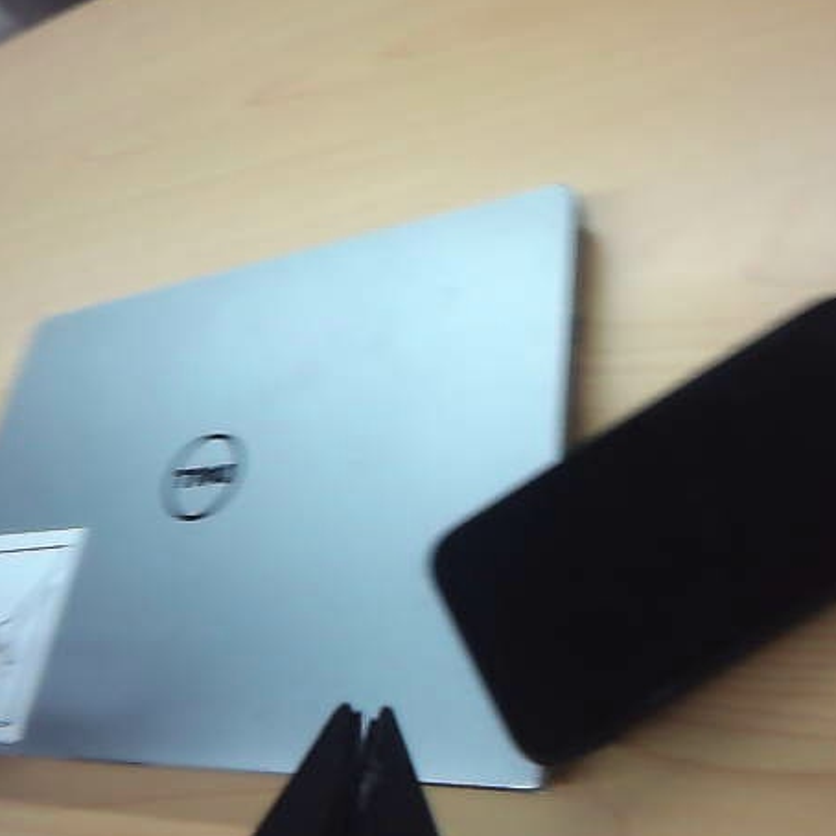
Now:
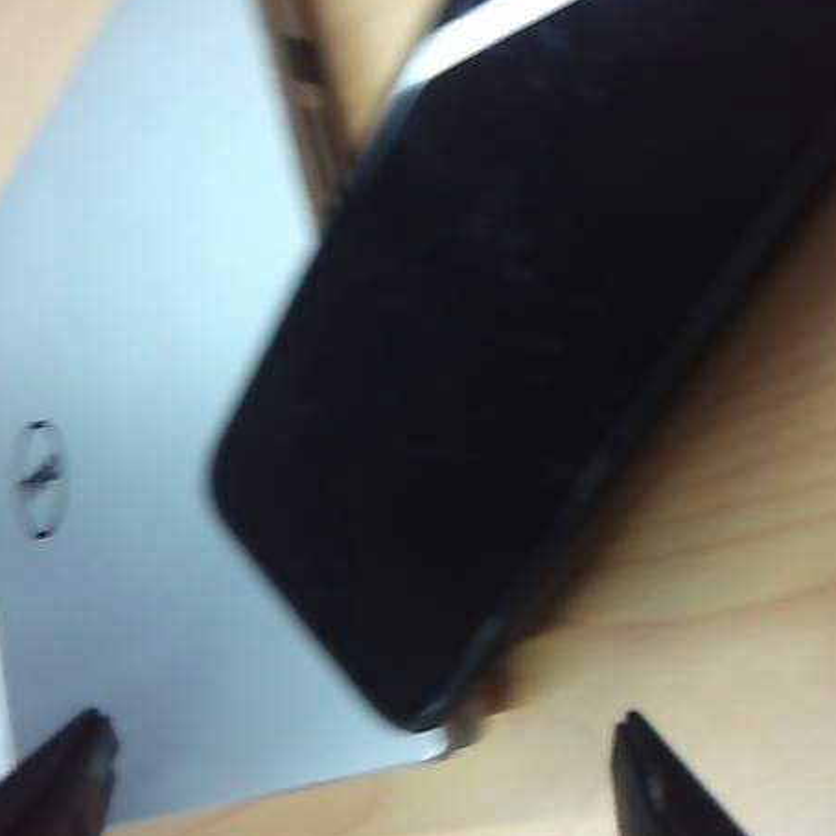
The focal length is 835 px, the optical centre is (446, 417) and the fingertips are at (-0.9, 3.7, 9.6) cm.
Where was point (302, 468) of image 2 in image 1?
[516, 575]
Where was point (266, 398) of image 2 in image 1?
[503, 521]
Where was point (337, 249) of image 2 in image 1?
[584, 464]
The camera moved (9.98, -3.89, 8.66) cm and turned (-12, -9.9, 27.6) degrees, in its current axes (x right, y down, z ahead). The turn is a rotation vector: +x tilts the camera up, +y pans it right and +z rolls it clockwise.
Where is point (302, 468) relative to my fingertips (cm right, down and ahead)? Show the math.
Match in image 1: (516, 575)
Lens distortion: small
Corrected for the turn = (516, 575) rotated by (12, 9.9, -27.6) degrees = (684, 321)
Parallax in x = 684 − 302 = 382 px
Pixels from centre = 684 − 446 = 238 px
Depth = (focal length × move right − pixels from centre × move ahead) / parallax = (835 × 9.98 − 238 × 8.66) / 382 = (8333.3 − 2061.08) / 382 = 6272.22 / 382 = 16.4 cm
Right of the camera = (x − centre x) × depth / focal length = (302 − 446) × 16.4 / 835 = -2.8 cm
Down from the camera = (y − centre y) × depth / focal length = (468 − 417) × 16.4 / 835 = 1.0 cm
From the fingertips = (right, down, depth) − fingertips = (-2.8, 1.0, 16.4) − (-0.9, 3.7, 9.6) = (-1.9, -2.7, 6.8) cm
If I closed now, would that point be between the fingertips? no
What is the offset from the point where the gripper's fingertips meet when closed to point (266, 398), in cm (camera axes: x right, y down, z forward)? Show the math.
Match in image 1: (503, 521)
Lens distortion: small
Corrected for the turn = (503, 521) rotated by (12, 9.9, -27.6) degrees = (647, 278)
Parallax in x = 647 − 266 = 381 px
Pixels from centre = 647 − 446 = 201 px
Depth = (focal length × move right − pixels from centre × move ahead) / parallax = (835 × 9.98 − 201 × 8.66) / 381 = (8333.3 − 1740.66) / 381 = 6592.64 / 381 = 17.3 cm
Right of the camera = (x − centre x) × depth / focal length = (266 − 446) × 17.3 / 835 = -3.7 cm
Down from the camera = (y − centre y) × depth / focal length = (398 − 417) × 17.3 / 835 = -0.4 cm
From the fingertips = (right, down, depth) − fingertips = (-3.7, -0.4, 17.3) − (-0.9, 3.7, 9.6) = (-2.8, -4.1, 7.7) cm
If I closed now, would that point be between the fingertips? no
